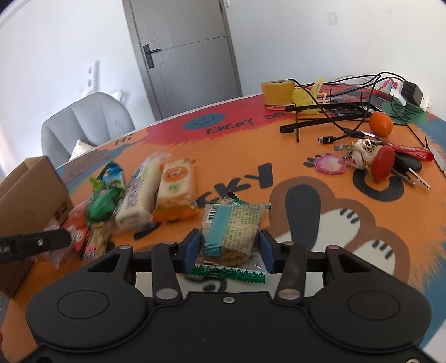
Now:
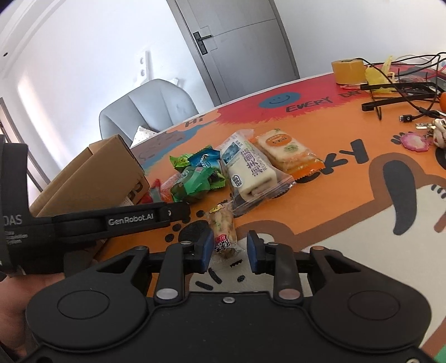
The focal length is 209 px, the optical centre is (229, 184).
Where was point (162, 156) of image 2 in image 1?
[88, 175]
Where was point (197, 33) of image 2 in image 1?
[147, 45]
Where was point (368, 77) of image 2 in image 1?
[295, 99]
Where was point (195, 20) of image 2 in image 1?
[147, 32]
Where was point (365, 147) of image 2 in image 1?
[272, 171]
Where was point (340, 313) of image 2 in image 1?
on the gripper
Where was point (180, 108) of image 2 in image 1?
[118, 124]
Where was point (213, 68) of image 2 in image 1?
[157, 83]
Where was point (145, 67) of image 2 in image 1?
[92, 78]
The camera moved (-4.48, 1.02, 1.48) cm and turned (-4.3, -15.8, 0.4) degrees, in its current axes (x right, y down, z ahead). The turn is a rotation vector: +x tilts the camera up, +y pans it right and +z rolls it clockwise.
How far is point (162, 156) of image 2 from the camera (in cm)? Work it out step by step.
Same point in image 1: (88, 175)
Lens distortion: too large to triangulate
Depth by eye ≈ 41.1 cm
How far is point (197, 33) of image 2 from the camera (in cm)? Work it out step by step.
Same point in image 1: (147, 45)
Lens distortion: too large to triangulate
Depth by eye ≈ 148.5 cm
